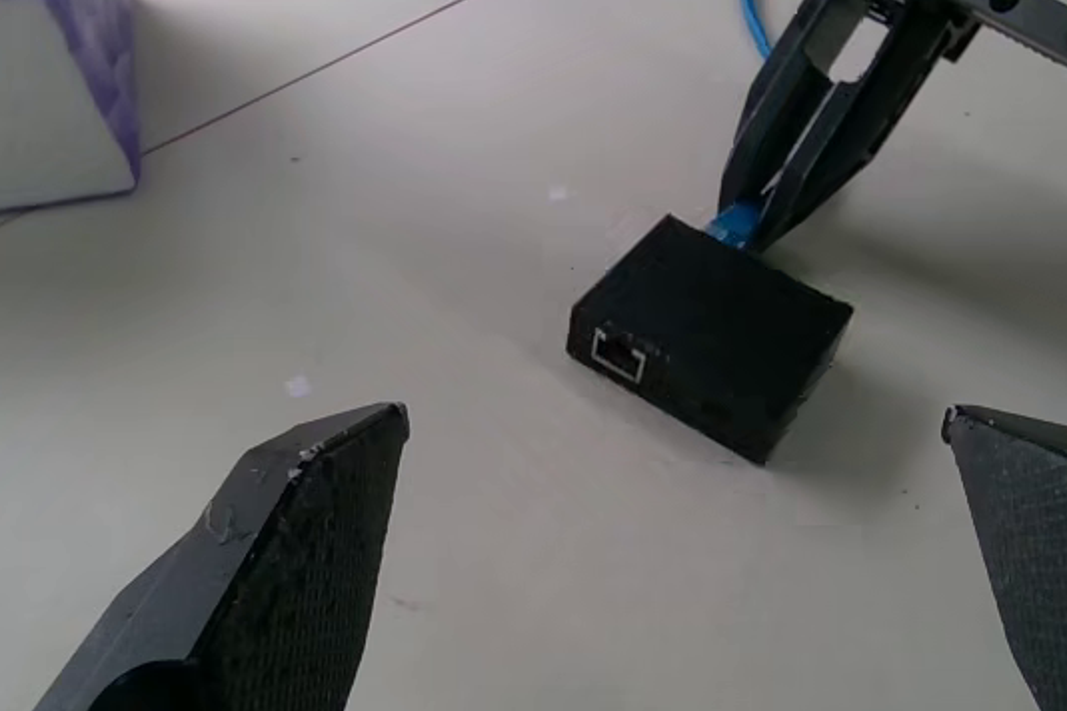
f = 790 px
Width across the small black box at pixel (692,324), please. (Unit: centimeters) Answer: about 6.1 centimeters
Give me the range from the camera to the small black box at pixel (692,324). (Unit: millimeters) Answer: about 204 millimeters
